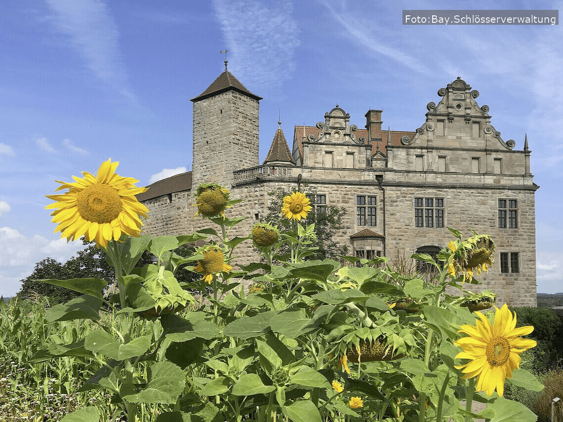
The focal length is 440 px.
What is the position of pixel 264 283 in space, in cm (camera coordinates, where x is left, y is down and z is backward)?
(11, 48, -291)

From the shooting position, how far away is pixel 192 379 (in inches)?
74.8

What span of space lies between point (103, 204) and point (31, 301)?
7615mm

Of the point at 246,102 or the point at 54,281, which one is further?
the point at 246,102

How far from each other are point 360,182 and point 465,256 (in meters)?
19.7

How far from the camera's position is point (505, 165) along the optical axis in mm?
22517

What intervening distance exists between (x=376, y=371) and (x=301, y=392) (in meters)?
0.35

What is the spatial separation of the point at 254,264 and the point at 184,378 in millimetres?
974

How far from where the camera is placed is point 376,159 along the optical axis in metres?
21.9

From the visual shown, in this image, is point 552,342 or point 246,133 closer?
point 552,342

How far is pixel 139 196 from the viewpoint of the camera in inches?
1160

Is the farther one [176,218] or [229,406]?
[176,218]

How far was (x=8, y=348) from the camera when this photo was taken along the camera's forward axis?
4.30 metres

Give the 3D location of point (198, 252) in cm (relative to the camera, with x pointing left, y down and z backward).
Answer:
(43, 22, -229)

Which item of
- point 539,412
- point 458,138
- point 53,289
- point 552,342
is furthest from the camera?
point 458,138

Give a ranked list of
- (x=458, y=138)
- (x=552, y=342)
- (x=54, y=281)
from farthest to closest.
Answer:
(x=458, y=138)
(x=552, y=342)
(x=54, y=281)

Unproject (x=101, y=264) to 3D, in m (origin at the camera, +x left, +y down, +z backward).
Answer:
(5.73, 1.71, -13.90)

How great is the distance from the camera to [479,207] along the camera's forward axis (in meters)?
22.0

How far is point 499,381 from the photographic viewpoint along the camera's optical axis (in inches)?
45.3

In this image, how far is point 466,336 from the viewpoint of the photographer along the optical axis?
1.25m

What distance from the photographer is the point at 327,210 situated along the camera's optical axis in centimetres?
2070

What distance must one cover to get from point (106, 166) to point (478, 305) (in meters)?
1.68

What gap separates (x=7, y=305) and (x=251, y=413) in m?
4.80
